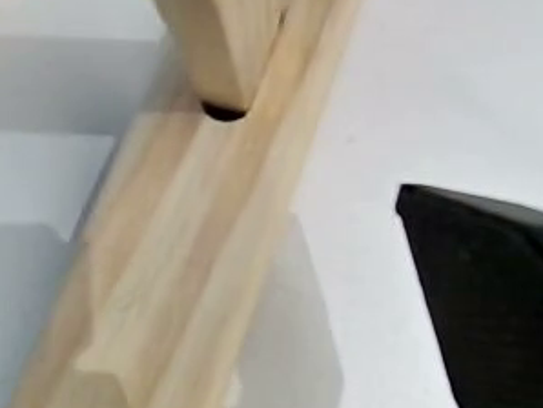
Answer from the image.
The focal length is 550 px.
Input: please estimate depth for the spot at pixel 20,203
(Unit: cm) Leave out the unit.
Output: 12.0
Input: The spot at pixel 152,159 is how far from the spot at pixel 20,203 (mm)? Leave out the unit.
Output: 45
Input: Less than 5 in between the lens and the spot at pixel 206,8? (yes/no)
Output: Yes
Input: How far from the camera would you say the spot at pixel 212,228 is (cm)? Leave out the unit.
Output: 9.4
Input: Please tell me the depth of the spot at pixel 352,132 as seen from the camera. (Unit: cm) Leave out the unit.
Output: 13.3
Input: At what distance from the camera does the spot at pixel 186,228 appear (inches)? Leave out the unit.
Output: 3.7
